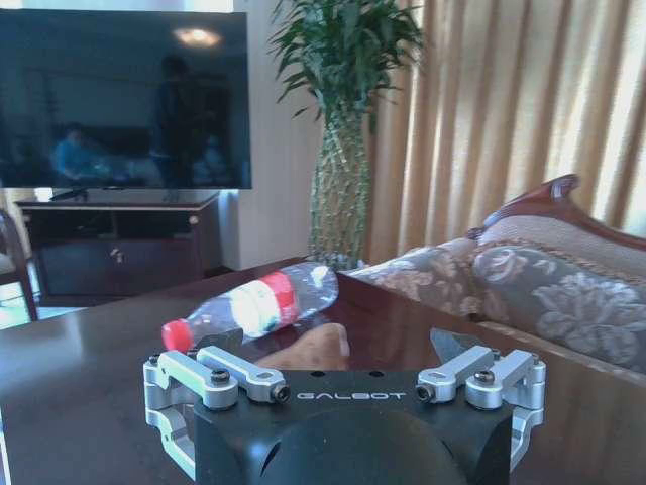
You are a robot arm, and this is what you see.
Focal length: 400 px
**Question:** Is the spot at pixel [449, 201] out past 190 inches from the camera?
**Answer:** no

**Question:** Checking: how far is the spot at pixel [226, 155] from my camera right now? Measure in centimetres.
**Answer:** roughly 226.6 centimetres

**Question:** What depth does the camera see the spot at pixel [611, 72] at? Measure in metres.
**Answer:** roughly 1.690 metres

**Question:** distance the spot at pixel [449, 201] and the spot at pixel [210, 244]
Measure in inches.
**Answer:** roughly 58.9 inches

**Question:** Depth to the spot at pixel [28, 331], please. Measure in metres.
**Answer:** roughly 0.474 metres

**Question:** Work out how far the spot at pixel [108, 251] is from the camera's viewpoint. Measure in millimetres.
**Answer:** roughly 2215 millimetres

